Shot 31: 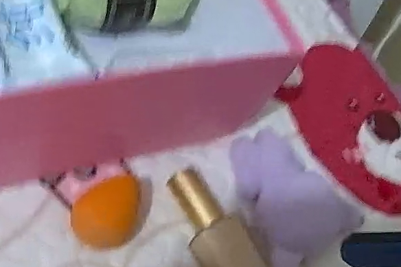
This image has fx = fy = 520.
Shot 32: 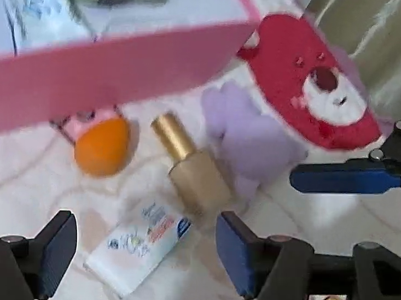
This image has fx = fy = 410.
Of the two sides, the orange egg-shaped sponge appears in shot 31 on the left.
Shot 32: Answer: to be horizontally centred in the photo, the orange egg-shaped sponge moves right.
